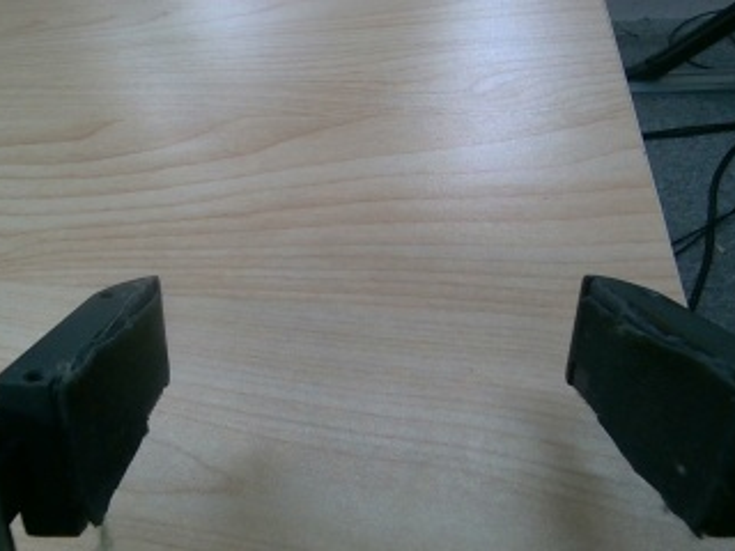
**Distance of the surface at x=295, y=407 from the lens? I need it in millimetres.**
120 millimetres.

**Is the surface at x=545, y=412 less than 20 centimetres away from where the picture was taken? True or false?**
True.

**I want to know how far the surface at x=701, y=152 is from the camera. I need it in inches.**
Estimated at 42.8 inches.

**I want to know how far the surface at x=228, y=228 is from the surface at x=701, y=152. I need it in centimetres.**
Roughly 120.7 centimetres.

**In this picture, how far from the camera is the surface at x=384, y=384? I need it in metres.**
The camera is 0.122 metres from the surface at x=384, y=384.

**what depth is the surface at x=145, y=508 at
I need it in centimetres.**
10.8 centimetres or so.

